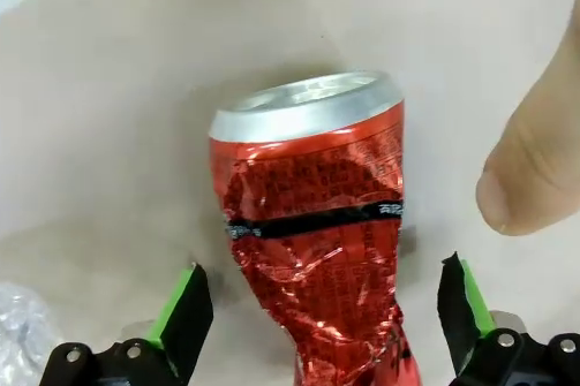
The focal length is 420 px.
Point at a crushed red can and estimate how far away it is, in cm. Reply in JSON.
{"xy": [315, 191], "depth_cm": 10.0}
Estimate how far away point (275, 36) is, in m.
0.13
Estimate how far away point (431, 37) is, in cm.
13.5
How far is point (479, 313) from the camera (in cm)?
10.3
